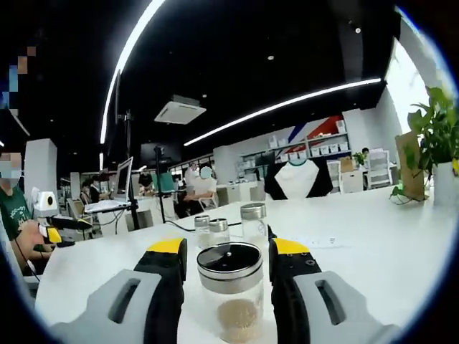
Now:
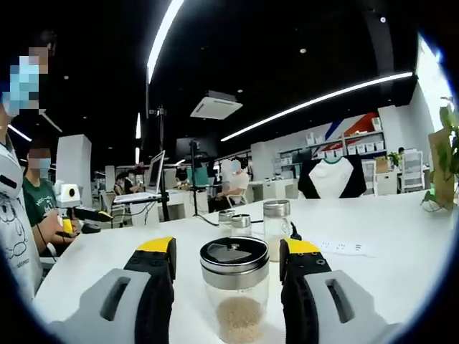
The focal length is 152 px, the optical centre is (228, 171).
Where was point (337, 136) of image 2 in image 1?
[300, 139]
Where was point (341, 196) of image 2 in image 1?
[308, 196]
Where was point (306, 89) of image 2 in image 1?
[271, 94]
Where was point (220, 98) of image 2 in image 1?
[184, 103]
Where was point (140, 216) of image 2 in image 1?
[112, 225]
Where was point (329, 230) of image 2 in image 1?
[301, 227]
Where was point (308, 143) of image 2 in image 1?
[270, 146]
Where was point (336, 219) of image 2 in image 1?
[306, 217]
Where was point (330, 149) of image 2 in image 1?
[294, 151]
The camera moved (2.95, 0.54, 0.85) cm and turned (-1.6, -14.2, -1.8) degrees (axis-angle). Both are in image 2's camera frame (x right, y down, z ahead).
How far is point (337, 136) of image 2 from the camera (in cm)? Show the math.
Same point in image 1: (300, 139)
Lens distortion: too large to triangulate
Depth ≈ 400.1 cm
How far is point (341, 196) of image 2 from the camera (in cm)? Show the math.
Same point in image 1: (308, 196)
Lens distortion: too large to triangulate
Depth ≈ 71.0 cm
